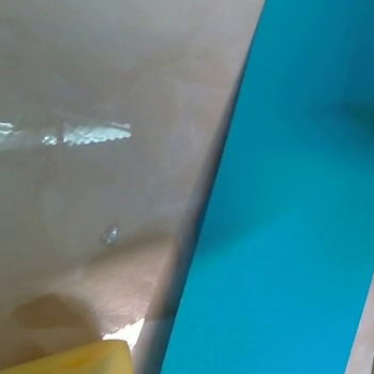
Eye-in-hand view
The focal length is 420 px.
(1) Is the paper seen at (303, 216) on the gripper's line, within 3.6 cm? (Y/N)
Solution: Y
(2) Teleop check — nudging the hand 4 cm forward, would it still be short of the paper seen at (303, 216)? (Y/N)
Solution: Y
